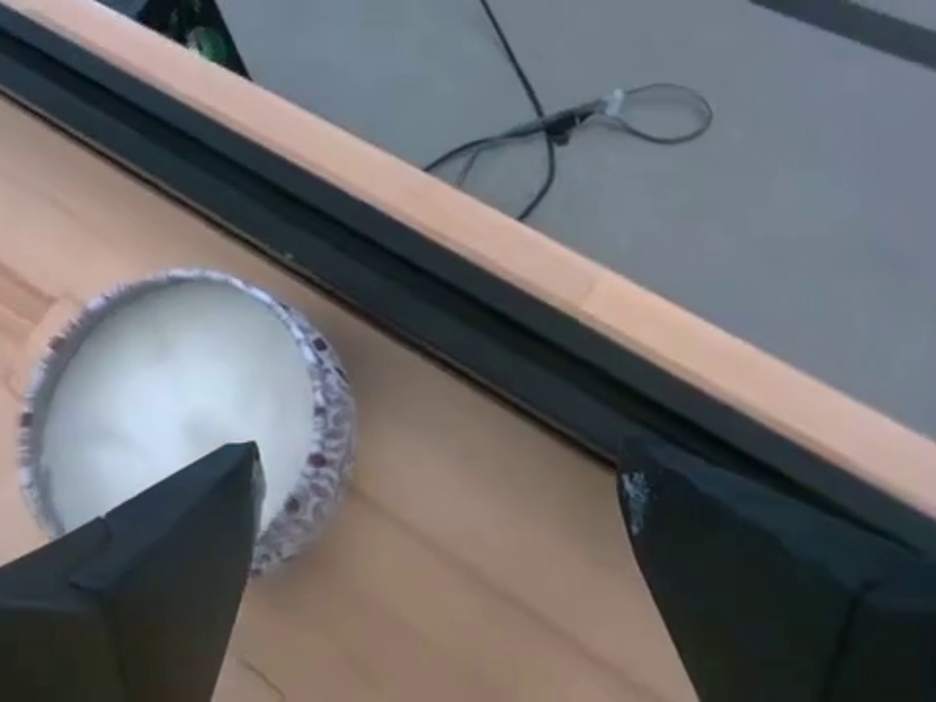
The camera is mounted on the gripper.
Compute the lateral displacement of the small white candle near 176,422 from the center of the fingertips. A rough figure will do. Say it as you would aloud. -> Left by five centimetres.
